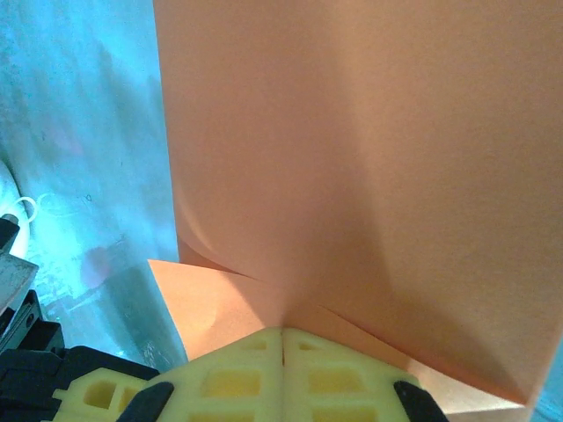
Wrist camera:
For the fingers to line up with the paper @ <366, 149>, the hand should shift 1.5 centimetres right.
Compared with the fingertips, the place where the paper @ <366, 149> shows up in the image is higher.
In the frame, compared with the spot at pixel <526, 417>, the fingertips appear higher.
